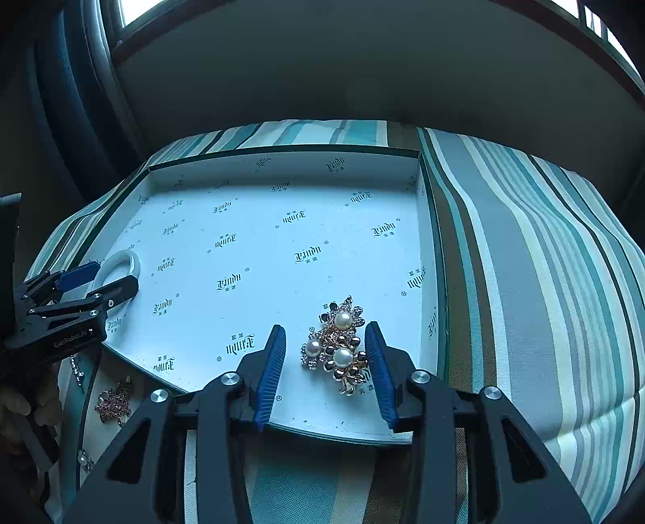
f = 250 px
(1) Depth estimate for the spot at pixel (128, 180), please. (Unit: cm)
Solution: 39.4 cm
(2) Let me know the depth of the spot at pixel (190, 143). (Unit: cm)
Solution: 39.9 cm
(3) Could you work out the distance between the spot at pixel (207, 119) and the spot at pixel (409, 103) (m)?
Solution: 0.589 m
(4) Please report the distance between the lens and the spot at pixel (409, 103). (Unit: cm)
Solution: 49.1 cm
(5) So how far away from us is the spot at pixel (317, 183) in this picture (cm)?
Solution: 22.3 cm
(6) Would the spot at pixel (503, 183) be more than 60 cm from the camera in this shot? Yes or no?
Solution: no
